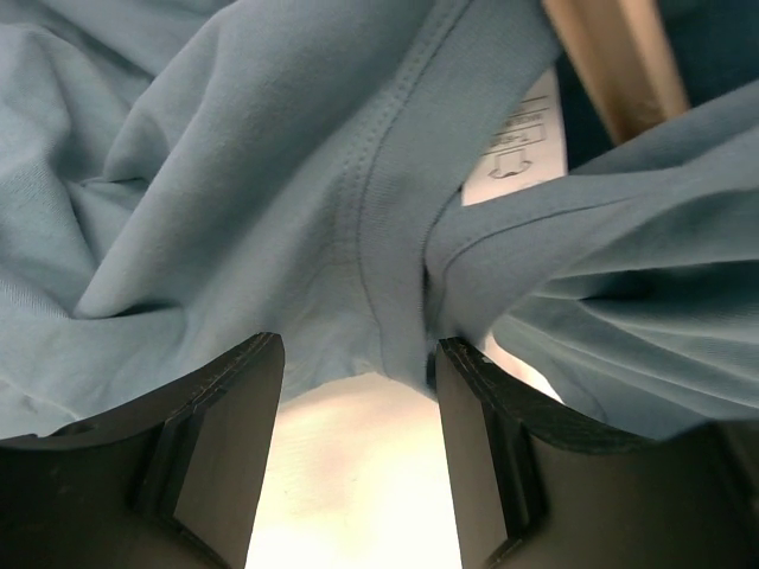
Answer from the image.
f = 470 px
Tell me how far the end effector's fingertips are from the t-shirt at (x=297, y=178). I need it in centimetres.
5.5
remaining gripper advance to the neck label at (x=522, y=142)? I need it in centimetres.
2.4
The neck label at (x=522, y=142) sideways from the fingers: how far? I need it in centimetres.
right: 4.4
